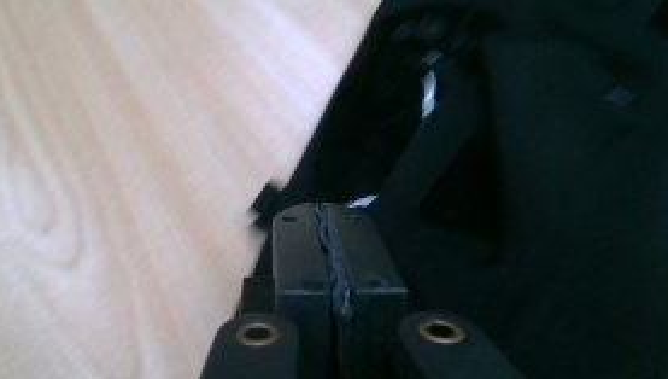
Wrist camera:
- If I'm looking through this camera, how far away is the spot at pixel (107,100)? Reply in plain English.
- That's 15.6 cm.
- What's the distance from my viewpoint to the spot at pixel (136,324)? Reply in plain English.
- That's 12.6 cm.
- As seen in the photo, which lies farther from the camera: the spot at pixel (37,133) or the spot at pixel (47,302)? Reply in plain English.
- That would be the spot at pixel (37,133).
- Which one is more distant from the lens: the spot at pixel (129,336) or the spot at pixel (85,129)? Reply in plain English.
- My answer is the spot at pixel (85,129).
- dist the spot at pixel (85,129) to the spot at pixel (37,133)? Reply in plain English.
- About 1.5 cm apart.
